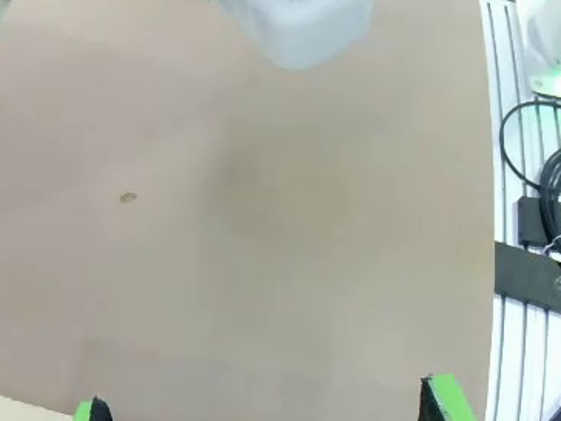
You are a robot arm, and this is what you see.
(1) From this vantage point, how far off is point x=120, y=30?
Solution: 24.3 inches.
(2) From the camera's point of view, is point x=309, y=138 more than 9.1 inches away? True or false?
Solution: True.
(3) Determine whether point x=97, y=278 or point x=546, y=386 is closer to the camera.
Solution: Point x=97, y=278.
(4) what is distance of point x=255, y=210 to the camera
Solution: 20.6 inches.
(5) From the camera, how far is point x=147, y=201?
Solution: 20.9 inches.
